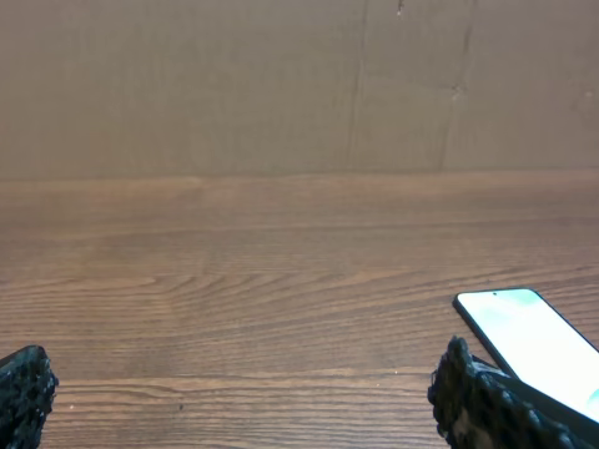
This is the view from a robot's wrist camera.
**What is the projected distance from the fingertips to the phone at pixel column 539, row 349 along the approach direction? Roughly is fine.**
0.16 metres

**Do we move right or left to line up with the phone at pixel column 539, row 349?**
Right

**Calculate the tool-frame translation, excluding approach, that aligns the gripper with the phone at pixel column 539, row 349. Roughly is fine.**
Right by 0.22 metres, down by 0.15 metres

